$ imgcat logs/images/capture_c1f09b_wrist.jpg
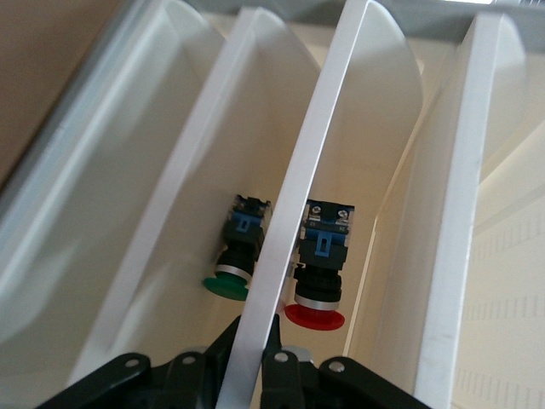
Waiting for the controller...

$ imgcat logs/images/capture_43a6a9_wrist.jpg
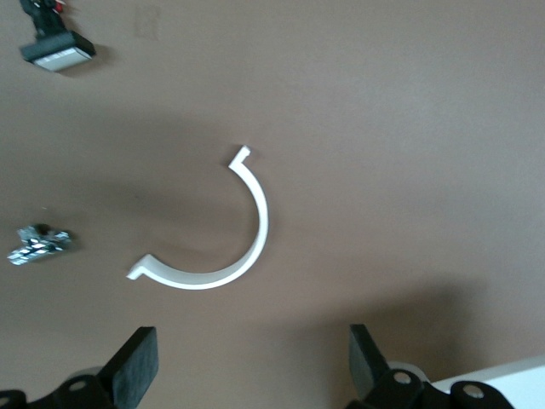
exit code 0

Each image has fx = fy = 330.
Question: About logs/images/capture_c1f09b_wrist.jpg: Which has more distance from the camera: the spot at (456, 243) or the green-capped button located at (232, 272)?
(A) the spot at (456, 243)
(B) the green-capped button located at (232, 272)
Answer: B

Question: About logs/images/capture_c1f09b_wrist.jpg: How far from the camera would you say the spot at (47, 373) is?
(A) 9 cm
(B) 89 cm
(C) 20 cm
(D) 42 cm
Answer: C

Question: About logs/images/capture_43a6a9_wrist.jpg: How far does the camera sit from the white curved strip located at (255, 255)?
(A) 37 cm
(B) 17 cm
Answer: A

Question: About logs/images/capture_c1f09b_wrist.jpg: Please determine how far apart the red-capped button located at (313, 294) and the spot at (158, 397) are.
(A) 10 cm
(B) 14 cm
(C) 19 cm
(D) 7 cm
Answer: B

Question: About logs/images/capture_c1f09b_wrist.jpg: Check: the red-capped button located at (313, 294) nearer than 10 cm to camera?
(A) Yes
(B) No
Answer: B

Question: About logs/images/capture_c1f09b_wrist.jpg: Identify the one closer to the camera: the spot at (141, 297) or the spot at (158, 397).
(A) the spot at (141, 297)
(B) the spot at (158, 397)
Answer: B

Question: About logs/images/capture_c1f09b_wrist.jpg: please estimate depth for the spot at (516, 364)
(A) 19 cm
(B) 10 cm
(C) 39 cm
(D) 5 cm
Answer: A

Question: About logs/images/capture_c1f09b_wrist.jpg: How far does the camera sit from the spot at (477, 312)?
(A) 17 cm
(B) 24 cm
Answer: B

